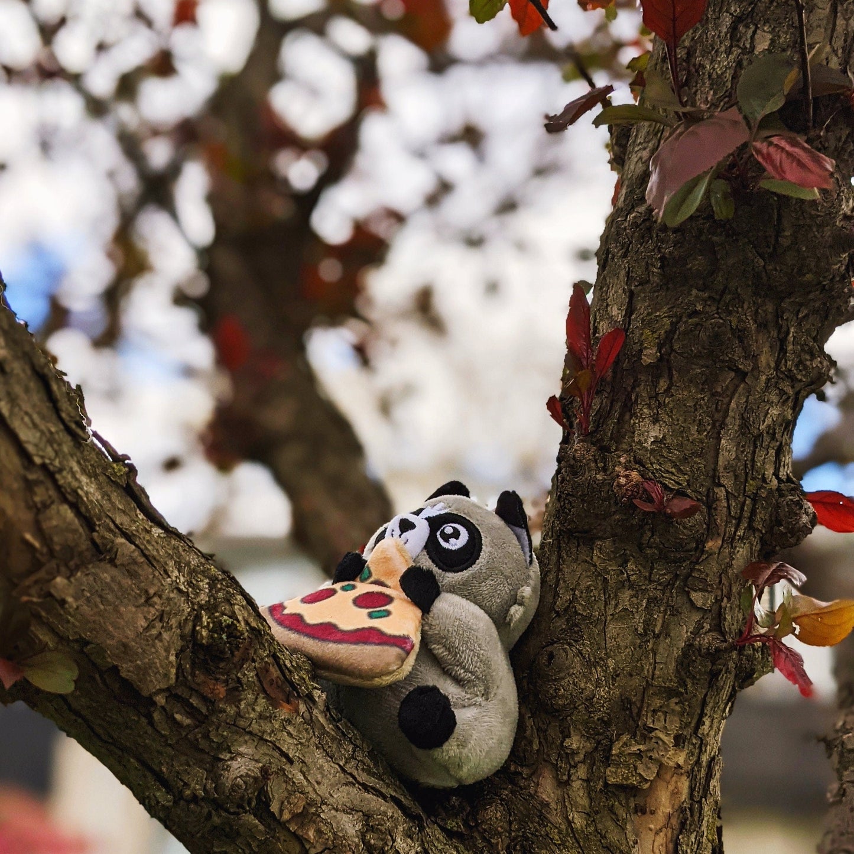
### Give the 3D distance separating the red leaf at (692, 153) and the raccoon plush toy at (428, 635). In cm, please.
22.2 cm.

